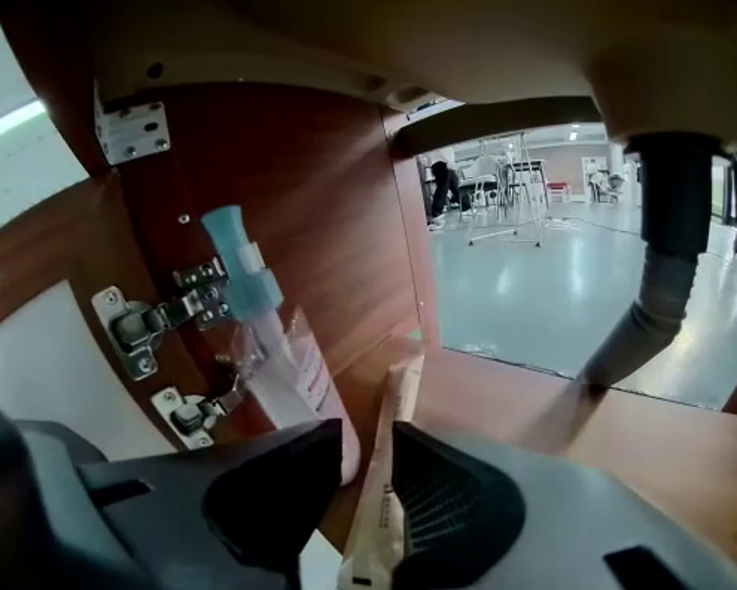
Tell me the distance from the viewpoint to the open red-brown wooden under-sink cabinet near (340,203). The open red-brown wooden under-sink cabinet near (340,203) is at a depth of 24.4 cm.
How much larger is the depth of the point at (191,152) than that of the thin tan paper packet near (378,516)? The distance from the camera to the point at (191,152) minus the distance to the thin tan paper packet near (378,516) comes out to 2.7 cm.
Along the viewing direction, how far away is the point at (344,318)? The depth at the point at (344,318) is 26.1 cm.
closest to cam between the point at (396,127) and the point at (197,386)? Looking at the point at (396,127) and the point at (197,386), what sits nearer the lens is the point at (197,386).
